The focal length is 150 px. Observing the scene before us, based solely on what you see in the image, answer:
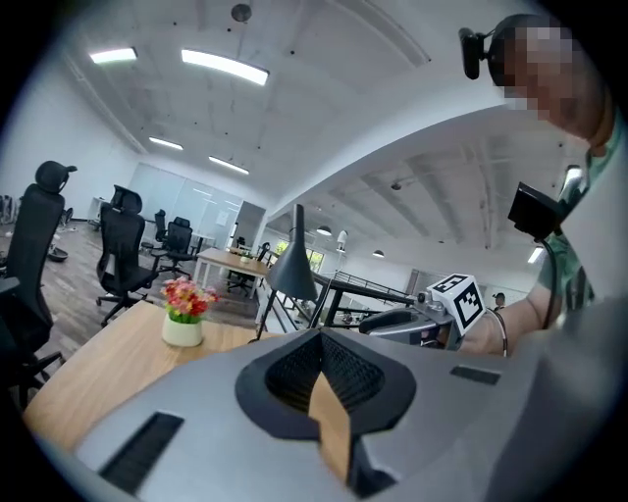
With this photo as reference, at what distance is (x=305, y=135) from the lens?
9.305ft

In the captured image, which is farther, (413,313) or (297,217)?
(297,217)

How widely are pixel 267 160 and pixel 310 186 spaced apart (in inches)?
123.92

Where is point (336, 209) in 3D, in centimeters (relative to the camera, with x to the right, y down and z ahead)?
(80.6, -186.8, 606.8)

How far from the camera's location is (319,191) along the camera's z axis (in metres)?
2.216

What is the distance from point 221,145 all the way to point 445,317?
607.1cm

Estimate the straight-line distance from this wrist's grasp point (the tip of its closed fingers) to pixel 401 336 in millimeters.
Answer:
136

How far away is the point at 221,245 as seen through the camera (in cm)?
461.7

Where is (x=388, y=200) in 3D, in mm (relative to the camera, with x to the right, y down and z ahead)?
(2247, -1681, 4276)

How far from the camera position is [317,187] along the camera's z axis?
82.77 inches

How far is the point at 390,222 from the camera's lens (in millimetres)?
5695

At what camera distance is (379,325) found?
9.16 inches

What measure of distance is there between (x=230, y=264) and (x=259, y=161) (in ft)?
14.140

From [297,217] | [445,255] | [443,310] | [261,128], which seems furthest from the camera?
[445,255]

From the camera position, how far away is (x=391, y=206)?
180.60 inches

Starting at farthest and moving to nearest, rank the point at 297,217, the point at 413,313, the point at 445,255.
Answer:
the point at 445,255
the point at 297,217
the point at 413,313

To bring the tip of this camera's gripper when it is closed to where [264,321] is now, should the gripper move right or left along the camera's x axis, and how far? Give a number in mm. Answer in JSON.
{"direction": "left", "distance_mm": 186}

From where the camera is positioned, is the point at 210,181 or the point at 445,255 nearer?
the point at 210,181

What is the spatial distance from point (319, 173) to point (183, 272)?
3103 millimetres

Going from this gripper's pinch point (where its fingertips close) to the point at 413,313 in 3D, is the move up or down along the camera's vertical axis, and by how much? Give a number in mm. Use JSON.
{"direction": "down", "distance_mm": 49}

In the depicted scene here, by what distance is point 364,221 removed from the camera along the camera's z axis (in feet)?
20.660

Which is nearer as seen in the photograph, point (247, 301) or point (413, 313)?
point (413, 313)

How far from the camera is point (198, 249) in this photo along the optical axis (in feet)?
12.711

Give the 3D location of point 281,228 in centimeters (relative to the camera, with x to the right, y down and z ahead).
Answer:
(-190.9, -131.2, 770.3)

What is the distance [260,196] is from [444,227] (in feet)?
22.376

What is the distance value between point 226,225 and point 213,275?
7.182ft

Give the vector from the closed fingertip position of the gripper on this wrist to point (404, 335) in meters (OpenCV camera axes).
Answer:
(0.111, 0.059, 0.059)
